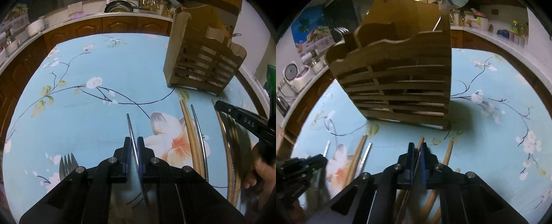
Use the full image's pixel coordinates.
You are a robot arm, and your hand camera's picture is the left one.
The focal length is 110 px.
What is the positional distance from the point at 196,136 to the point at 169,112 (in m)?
0.057

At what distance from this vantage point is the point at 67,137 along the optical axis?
0.395 feet

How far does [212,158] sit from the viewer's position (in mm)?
116

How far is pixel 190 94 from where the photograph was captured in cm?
17.9

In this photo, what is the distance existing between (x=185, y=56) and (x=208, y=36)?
0.052 metres

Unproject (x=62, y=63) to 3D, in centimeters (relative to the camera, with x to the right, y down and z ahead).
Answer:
(-18.4, -12.9, 21.3)

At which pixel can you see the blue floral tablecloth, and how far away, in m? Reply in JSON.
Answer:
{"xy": [86, 106], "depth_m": 0.148}

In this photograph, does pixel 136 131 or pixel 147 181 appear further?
pixel 136 131

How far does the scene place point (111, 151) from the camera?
4.64 inches

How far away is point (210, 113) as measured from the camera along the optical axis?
0.159 m

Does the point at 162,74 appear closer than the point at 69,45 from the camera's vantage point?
Yes

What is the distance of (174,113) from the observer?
153 mm

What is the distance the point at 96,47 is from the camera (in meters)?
0.258

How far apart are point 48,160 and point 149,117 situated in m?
0.155

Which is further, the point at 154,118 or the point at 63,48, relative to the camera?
the point at 63,48

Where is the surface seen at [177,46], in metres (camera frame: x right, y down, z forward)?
(0.068, -0.102, 0.129)

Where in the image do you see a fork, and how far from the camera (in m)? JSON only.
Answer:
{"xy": [66, 166], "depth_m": 0.099}

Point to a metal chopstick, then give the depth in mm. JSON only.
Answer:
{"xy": [129, 124], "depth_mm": 139}

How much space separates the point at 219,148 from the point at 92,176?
0.592 ft

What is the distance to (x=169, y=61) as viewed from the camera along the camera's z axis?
6.80 inches
